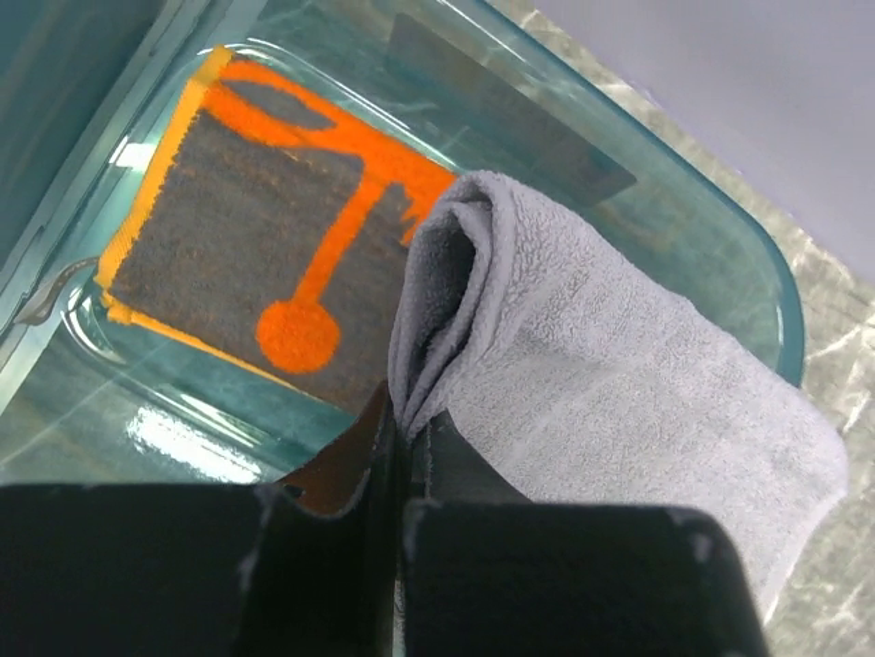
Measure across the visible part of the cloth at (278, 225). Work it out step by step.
Physical span ≈ 13.4 cm
Endpoints: (227, 358), (326, 102)
Span in the image = sqrt((326 - 227)^2 + (358 - 102)^2) = 274 px
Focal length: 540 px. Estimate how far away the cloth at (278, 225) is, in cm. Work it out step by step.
Distance from the camera = focal length * physical span / span in the image = 540 * 13.4 / 274 = 26.4 cm
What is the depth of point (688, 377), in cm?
17.1
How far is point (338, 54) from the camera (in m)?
0.272
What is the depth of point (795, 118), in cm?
26.3
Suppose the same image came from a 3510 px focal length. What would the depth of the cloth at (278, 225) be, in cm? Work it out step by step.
Distance from the camera = focal length * physical span / span in the image = 3510 * 13.4 / 274 = 171.7 cm
